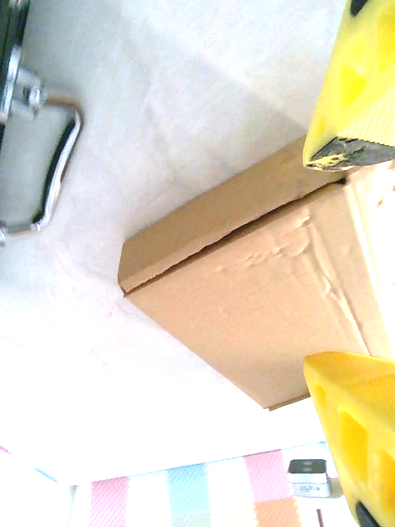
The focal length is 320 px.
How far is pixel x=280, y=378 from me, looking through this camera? 0.336 m
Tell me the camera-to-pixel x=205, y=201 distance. 0.229 m
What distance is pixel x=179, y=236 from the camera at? 0.217 m
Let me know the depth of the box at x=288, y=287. 0.236 m
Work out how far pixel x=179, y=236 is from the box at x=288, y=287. 0.088 m
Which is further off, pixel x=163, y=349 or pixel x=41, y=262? pixel x=163, y=349
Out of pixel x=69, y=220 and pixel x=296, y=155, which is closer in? pixel x=296, y=155
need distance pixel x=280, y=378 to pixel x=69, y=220 0.255 m
